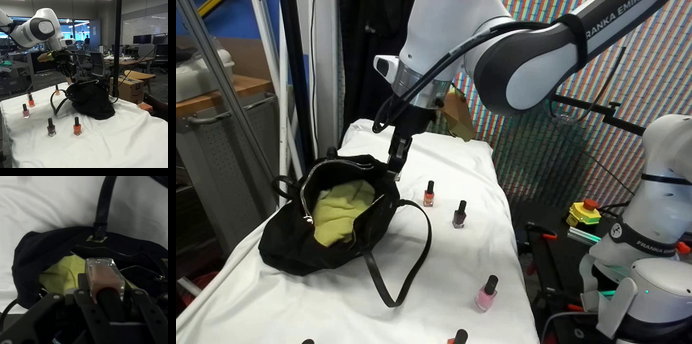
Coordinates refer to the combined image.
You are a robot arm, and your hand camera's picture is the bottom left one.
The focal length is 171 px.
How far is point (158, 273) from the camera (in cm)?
30.4
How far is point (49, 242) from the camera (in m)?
0.255
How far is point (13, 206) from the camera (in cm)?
33.5
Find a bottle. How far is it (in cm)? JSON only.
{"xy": [103, 275], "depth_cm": 14.0}
